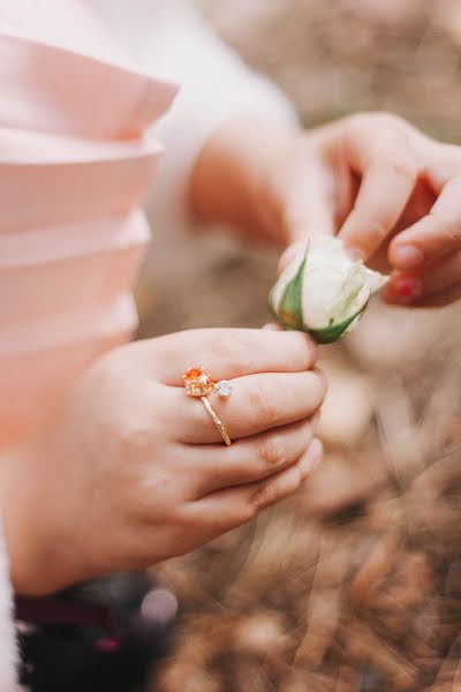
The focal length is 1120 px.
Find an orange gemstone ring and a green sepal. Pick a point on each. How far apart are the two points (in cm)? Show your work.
Orange gemstone ring: pixel (202, 392), depth ≈ 23.1 cm
Green sepal: pixel (293, 301), depth ≈ 23.3 cm
Offset across the image ≈ 2.7 cm
Depth offset = 23.3 − 23.1 = 0.2 cm
Straight-line distance = √(offset across the image² + depth offset²) = √(2.7² + 0.2²) = 2.7 cm
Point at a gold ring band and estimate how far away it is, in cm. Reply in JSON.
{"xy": [216, 420], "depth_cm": 23.1}
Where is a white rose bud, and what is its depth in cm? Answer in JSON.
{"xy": [324, 291], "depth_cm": 22.7}
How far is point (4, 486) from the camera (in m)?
0.28
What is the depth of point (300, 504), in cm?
33.6
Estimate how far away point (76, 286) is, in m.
0.29
